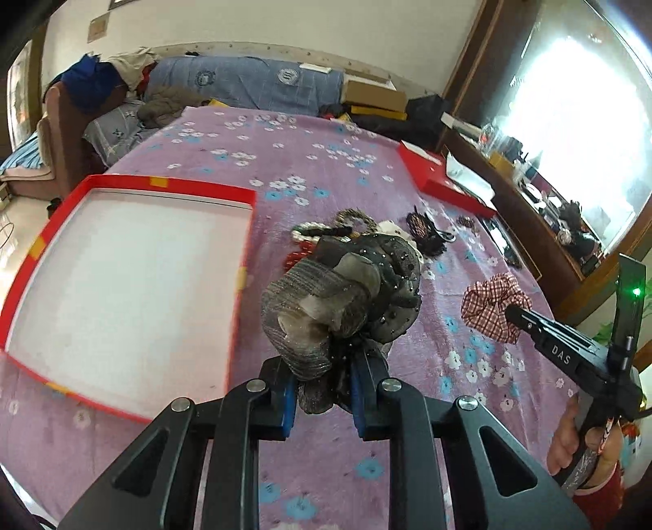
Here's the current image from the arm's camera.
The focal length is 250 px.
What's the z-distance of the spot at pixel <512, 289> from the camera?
~21.1 cm
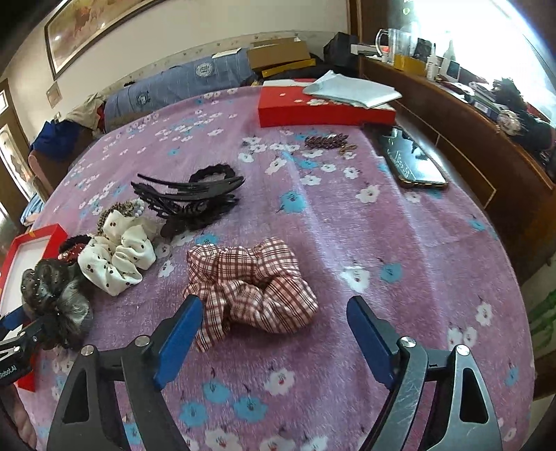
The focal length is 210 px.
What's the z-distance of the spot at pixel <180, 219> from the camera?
~19.2 cm
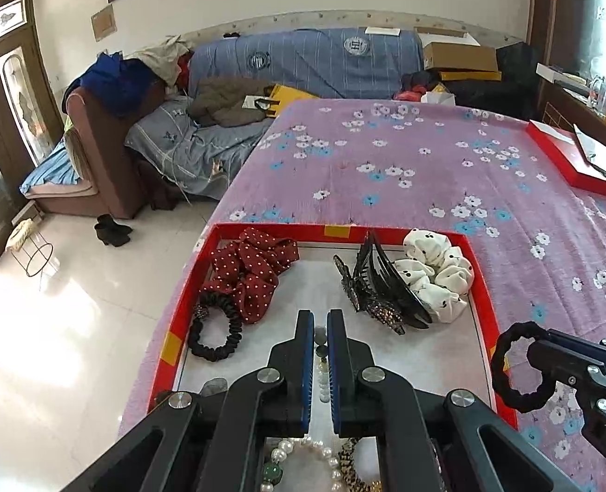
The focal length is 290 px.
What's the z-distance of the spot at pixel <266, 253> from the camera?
~24.6 cm
